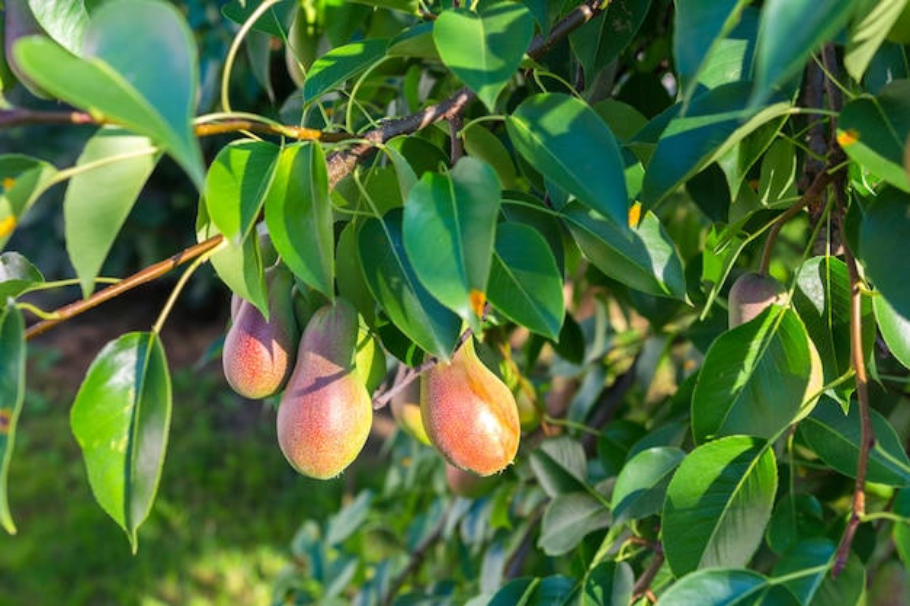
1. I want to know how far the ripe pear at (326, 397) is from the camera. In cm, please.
The estimated depth of the ripe pear at (326, 397) from the camera is 79.1 cm.
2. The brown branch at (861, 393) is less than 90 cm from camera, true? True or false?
true
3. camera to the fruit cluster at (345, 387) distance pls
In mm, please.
The camera is separated from the fruit cluster at (345, 387) by 799 mm.
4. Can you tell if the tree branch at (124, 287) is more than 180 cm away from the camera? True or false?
false
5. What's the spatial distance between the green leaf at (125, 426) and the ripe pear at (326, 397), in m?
The distance separating the green leaf at (125, 426) and the ripe pear at (326, 397) is roughly 0.115 m.
